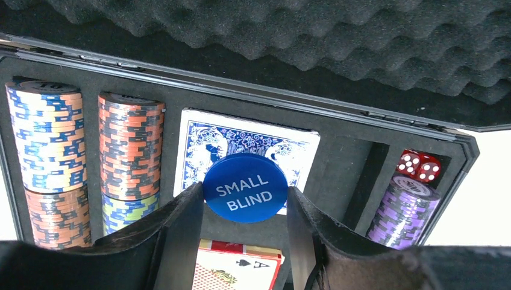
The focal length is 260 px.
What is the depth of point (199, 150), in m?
0.169
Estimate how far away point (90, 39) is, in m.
0.142
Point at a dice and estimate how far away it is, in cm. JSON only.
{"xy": [408, 164], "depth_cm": 19.3}
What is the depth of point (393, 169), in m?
0.188
